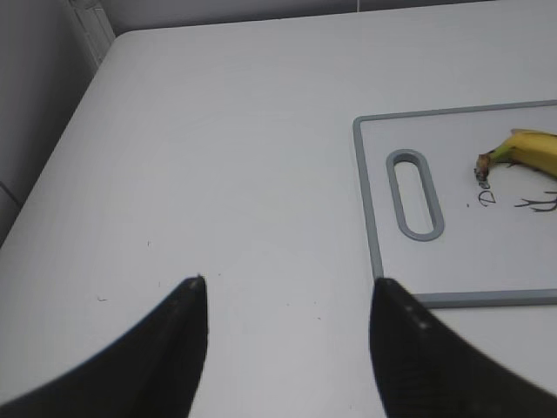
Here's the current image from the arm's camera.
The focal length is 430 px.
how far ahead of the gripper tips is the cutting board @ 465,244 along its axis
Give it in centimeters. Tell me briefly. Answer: 23.1 cm along the approach axis.
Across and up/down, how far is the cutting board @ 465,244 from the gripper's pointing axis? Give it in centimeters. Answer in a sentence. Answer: Shift 15.5 cm right and 9.5 cm down.
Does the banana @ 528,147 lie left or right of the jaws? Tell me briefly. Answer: Right for the banana @ 528,147.
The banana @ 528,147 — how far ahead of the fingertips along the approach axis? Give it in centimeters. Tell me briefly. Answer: Approximately 29.4 cm.
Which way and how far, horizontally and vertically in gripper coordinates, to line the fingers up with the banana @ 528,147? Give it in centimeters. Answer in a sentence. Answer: You'd move 22.8 cm right and 2.6 cm down.
